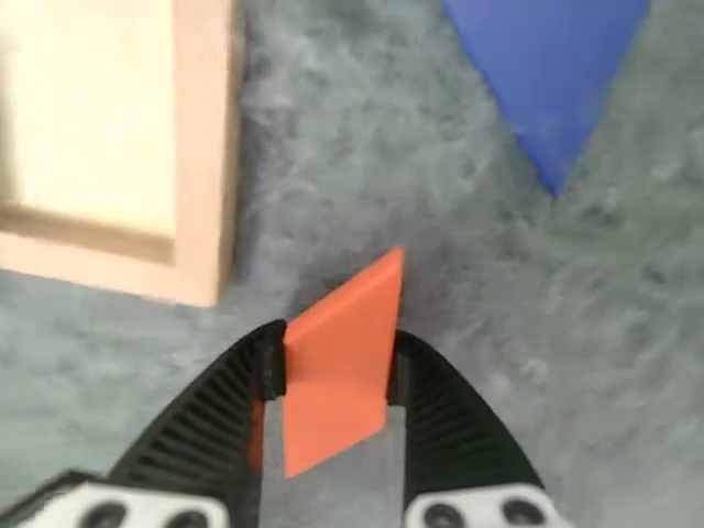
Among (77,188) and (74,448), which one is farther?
(74,448)

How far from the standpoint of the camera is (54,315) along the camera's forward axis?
124mm

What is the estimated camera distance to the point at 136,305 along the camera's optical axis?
121mm

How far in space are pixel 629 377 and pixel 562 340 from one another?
0.021 meters

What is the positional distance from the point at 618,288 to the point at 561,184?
0.034m

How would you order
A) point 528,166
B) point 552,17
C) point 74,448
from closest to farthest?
point 552,17 < point 528,166 < point 74,448

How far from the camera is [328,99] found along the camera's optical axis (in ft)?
0.304

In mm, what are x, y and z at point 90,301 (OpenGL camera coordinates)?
(-66, -9, -121)

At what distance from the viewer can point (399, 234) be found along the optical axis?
106mm

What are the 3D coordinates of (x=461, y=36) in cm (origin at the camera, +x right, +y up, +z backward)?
(1.6, 3.7, -8.1)

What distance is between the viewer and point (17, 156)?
4.05 inches

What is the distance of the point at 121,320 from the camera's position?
0.406 feet

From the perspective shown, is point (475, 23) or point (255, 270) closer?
point (475, 23)

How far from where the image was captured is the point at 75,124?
99mm

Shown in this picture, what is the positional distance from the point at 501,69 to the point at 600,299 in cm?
5.8

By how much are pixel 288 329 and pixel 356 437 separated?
3.8cm

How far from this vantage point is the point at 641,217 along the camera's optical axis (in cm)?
10.0

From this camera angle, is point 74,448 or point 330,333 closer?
point 330,333

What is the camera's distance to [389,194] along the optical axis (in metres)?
0.101

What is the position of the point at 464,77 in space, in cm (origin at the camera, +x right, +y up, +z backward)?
(1.8, 3.3, -8.9)

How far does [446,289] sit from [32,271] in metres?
0.090

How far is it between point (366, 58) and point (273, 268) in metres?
0.050

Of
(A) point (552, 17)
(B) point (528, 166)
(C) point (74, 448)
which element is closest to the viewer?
(A) point (552, 17)
